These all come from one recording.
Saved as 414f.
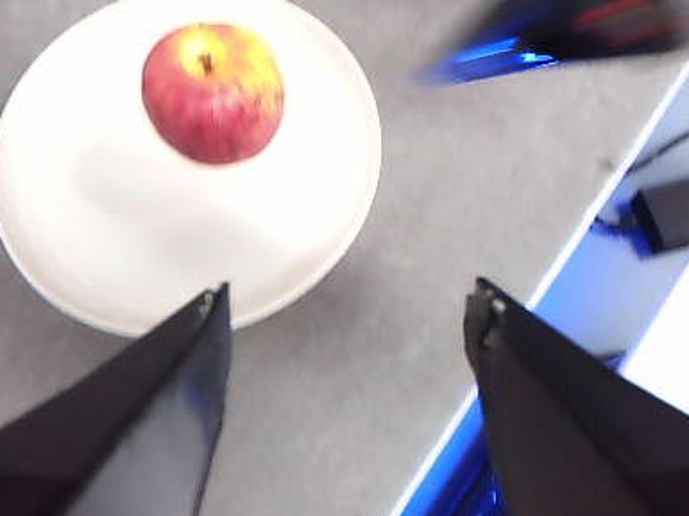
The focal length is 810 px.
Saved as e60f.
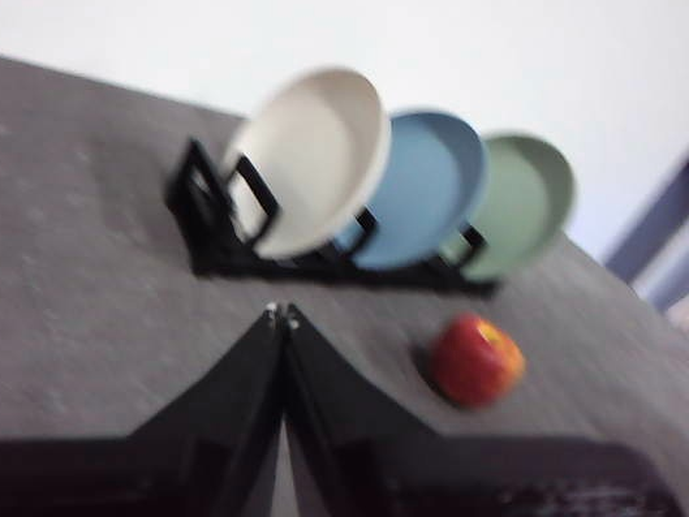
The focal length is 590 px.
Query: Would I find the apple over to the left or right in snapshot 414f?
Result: left
